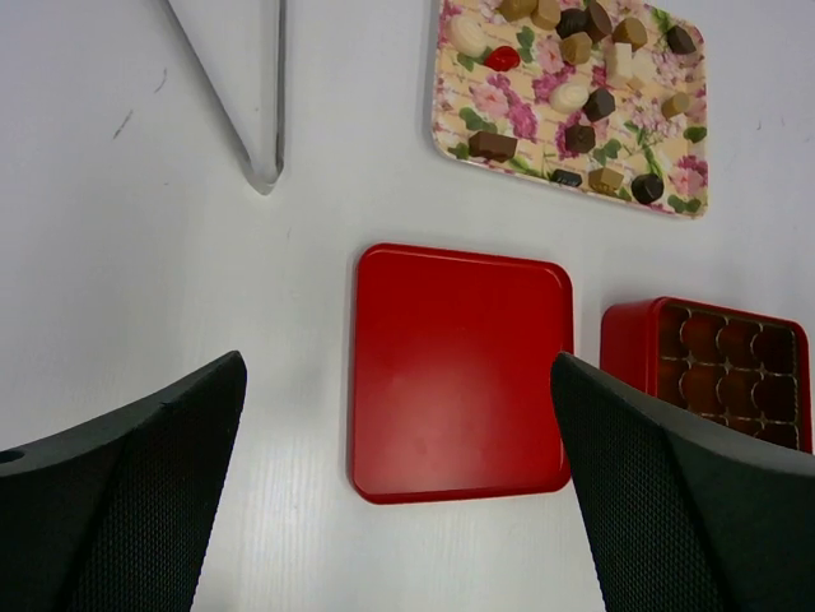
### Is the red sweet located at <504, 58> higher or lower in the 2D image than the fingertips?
higher

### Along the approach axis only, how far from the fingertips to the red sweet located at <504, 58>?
~0.350 metres

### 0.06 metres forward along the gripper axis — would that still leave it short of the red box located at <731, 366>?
yes

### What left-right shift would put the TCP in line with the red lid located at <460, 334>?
right by 0.045 metres

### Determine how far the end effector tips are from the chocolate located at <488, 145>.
~0.298 metres

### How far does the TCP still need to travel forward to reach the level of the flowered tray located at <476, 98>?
~0.322 metres

